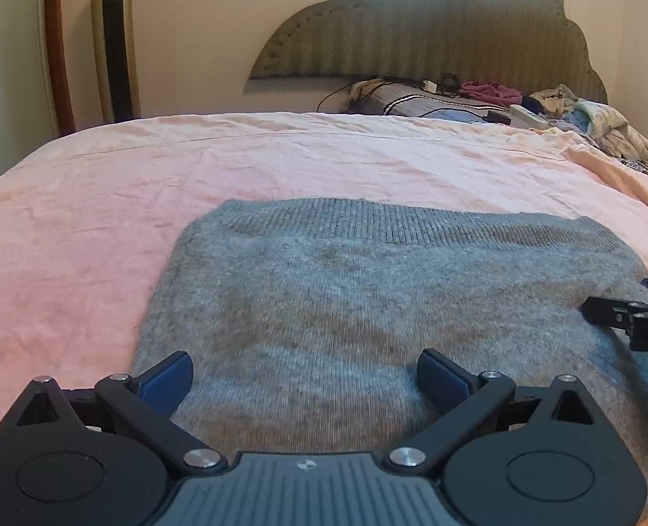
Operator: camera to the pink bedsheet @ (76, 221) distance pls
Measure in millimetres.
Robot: 255
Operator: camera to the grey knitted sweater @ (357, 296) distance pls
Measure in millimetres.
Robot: 178
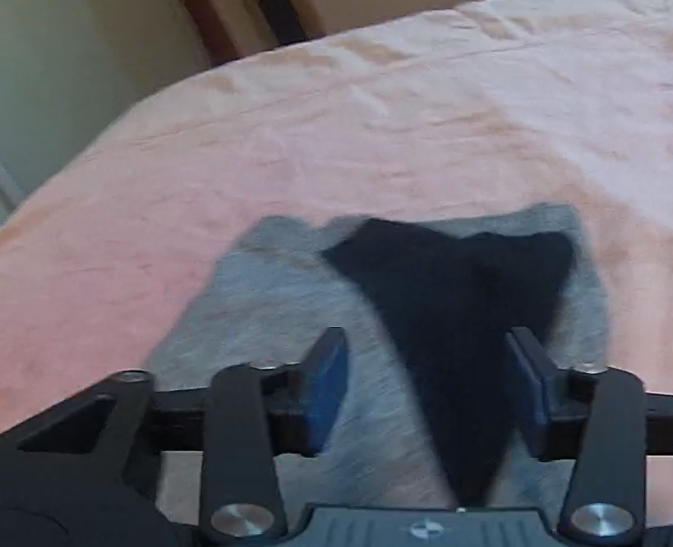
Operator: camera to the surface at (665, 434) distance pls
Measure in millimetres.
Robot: 87
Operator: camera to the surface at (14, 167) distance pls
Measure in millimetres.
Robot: 972
